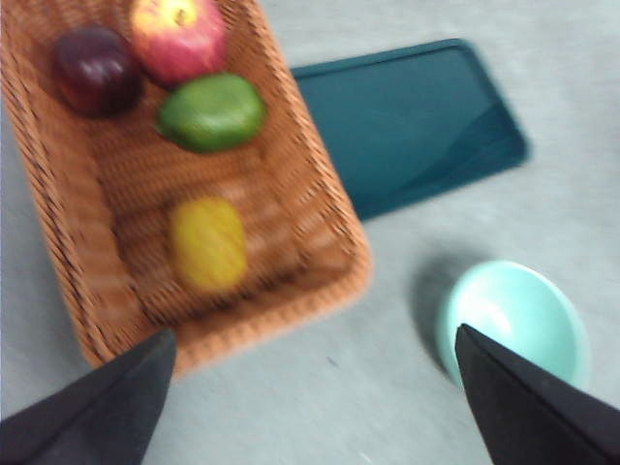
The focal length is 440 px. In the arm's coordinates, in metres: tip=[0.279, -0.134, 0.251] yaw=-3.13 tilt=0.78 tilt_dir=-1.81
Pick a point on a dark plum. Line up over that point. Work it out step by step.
Dark plum: at (94, 69)
Where the gripper would land: (247, 389)
Gap right in the image ≈ -0.123 m
Gap up in the image ≈ 0.203 m
Image right, in the arm's axes = (cos(yaw), sin(yaw)) = (cos(-3.13), sin(-3.13)) = (-1.000, -0.012)
Image up, in the arm's axes = (-sin(yaw), cos(yaw)) = (0.012, -1.000)
Move = gap right · image right + gap up · image up = -0.123 · (-1.000, -0.012) + 0.203 · (0.012, -1.000) = (0.125, -0.202) m
Goal = tip + move = (0.279, -0.134) + (0.125, -0.202) = (0.404, -0.336) m
Length of the move = √(0.125² + (-0.202)²) = 0.238 m
Lined up to begin with (within 0.02 m)? 0.238 ≥ 0.02, so no
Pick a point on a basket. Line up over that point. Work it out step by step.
Basket: at (320, 208)
Where the gripper would land: (247, 389)
Gap right in the image ≈ 0.044 m
Gap up in the image ≈ 0.128 m
Image right, in the arm's axes = (cos(yaw), sin(yaw)) = (cos(-3.13), sin(-3.13)) = (-1.000, -0.012)
Image up, in the arm's axes = (-sin(yaw), cos(yaw)) = (0.012, -1.000)
Move = gap right · image right + gap up · image up = 0.044 · (-1.000, -0.012) + 0.128 · (0.012, -1.000) = (-0.042, -0.129) m
Goal = tip + move = (0.279, -0.134) + (-0.042, -0.129) = (0.237, -0.263) m
Length of the move = √((-0.042)² + (-0.129)²) = 0.136 m
Lined up to begin with (within 0.02 m)? 0.136 ≥ 0.02, so no
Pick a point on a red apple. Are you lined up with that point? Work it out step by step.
Red apple: at (179, 38)
Where the gripper would land: (247, 389)
Gap right in the image ≈ -0.069 m
Gap up in the image ≈ 0.234 m
Image right, in the arm's axes = (cos(yaw), sin(yaw)) = (cos(-3.13), sin(-3.13)) = (-1.000, -0.012)
Image up, in the arm's axes = (-sin(yaw), cos(yaw)) = (0.012, -1.000)
Move = gap right · image right + gap up · image up = -0.069 · (-1.000, -0.012) + 0.234 · (0.012, -1.000) = (0.072, -0.233) m
Goal = tip + move = (0.279, -0.134) + (0.072, -0.233) = (0.351, -0.367) m
Length of the move = √(0.072² + (-0.233)²) = 0.244 m
Lined up (within 0.02 m)? 0.244 ≥ 0.02, so no
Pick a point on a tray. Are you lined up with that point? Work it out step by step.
Tray: at (411, 121)
Where the gripper would land: (247, 389)
Gap right in the image ≈ 0.151 m
Gap up in the image ≈ 0.257 m
Image right, in the arm's axes = (cos(yaw), sin(yaw)) = (cos(-3.13), sin(-3.13)) = (-1.000, -0.012)
Image up, in the arm's axes = (-sin(yaw), cos(yaw)) = (0.012, -1.000)
Move = gap right · image right + gap up · image up = 0.151 · (-1.000, -0.012) + 0.257 · (0.012, -1.000) = (-0.148, -0.259) m
Goal = tip + move = (0.279, -0.134) + (-0.148, -0.259) = (0.131, -0.393) m
Length of the move = √((-0.148)² + (-0.259)²) = 0.298 m
Lined up (within 0.02 m)? 0.298 ≥ 0.02, so no
